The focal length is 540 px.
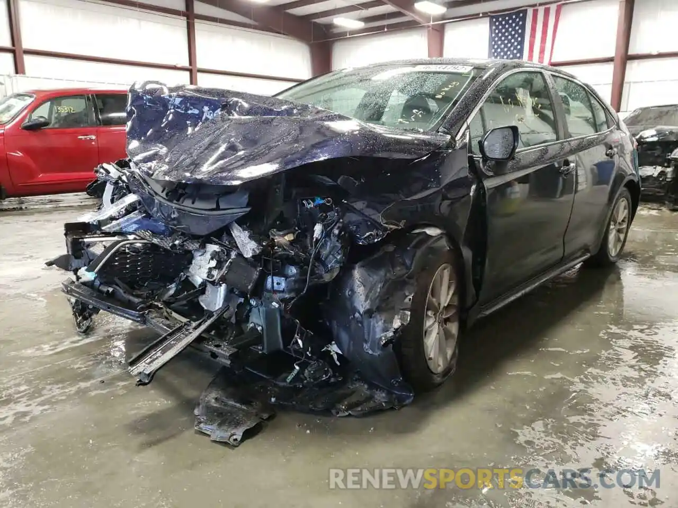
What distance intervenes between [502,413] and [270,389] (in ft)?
3.36

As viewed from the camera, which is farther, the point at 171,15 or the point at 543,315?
the point at 171,15

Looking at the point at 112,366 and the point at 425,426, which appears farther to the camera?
the point at 112,366

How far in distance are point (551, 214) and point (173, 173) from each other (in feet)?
7.02

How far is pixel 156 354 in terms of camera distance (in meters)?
2.16

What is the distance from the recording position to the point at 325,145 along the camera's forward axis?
1.93m

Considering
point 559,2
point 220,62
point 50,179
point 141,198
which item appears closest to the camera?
point 141,198

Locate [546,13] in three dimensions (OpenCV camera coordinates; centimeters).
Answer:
(529, -614, 1372)

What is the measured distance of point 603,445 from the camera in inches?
83.5

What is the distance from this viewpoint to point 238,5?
52.6 ft

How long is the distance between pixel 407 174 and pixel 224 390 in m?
1.24

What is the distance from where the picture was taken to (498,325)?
132 inches

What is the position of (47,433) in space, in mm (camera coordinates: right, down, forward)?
(-1172, 721, 2160)

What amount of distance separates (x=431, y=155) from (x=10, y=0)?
12.9m

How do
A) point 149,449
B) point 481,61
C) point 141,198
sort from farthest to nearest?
point 481,61
point 141,198
point 149,449

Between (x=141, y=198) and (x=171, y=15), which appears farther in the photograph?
(x=171, y=15)

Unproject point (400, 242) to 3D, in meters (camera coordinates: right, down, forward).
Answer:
(0.26, -0.05, 2.28)

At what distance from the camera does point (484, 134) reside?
8.48ft

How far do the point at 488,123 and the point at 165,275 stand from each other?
5.84 feet

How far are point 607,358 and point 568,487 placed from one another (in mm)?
1246

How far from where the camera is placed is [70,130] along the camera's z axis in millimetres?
7625

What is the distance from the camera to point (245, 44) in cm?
1661

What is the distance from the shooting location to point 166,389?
252cm
